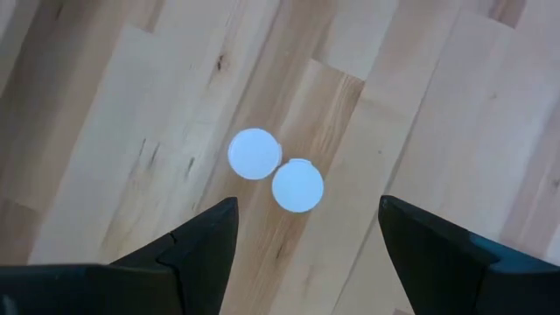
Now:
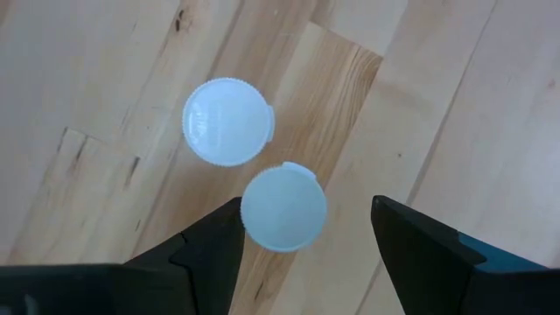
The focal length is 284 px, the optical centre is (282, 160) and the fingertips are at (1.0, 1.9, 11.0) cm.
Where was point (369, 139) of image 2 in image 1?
[357, 141]
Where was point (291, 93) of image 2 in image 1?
[299, 111]
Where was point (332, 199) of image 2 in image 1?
[329, 184]
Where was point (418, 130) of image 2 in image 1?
[393, 133]
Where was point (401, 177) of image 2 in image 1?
[381, 168]
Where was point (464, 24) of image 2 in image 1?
[425, 53]
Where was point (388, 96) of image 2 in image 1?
[370, 109]
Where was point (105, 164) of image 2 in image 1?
[171, 162]
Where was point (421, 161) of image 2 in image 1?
[396, 156]
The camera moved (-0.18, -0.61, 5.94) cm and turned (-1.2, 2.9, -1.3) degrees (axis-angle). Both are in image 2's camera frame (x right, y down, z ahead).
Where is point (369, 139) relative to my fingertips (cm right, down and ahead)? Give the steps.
In image 1: (357, 141)
Lens distortion: small
Corrected for the turn = (357, 141) rotated by (1.2, -2.9, 1.3) degrees = (342, 137)
Disparity in x = 342 - 369 = -27 px
Pixels from centre = 342 - 282 = 60 px
Depth = (focal length * move right - pixels from centre * move ahead) / disparity = (284 * (-0.18) - 60 * 5.94) / (-27) = (-51.12 - 356.4) / (-27) = -407.52 / (-27) = 15.1 cm
Right of the camera = (x - centre x) * depth / focal length = (369 - 282) * 15.1 / 284 = 4.6 cm
Down from the camera = (y - centre y) * depth / focal length = (139 - 160) * 15.1 / 284 = -1.1 cm
From the fingertips = (right, down, depth) - fingertips = (4.6, -1.1, 15.1) - (1.0, 1.9, 11.0) = (3.6, -3.0, 4.1) cm
Between the fingers? no
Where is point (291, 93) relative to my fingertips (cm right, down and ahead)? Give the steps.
In image 1: (299, 111)
Lens distortion: small, but the point shifts too little to triangulate reliably
Depth by eye ≈ 14.7 cm
Right of the camera = (x - centre x) * depth / focal length = (291 - 282) * 14.7 / 284 = 0.5 cm
Down from the camera = (y - centre y) * depth / focal length = (93 - 160) * 14.7 / 284 = -3.5 cm
From the fingertips = (right, down, depth) - fingertips = (0.5, -3.5, 14.7) - (1.0, 1.9, 11.0) = (-0.5, -5.4, 3.7) cm
Between the fingers? no
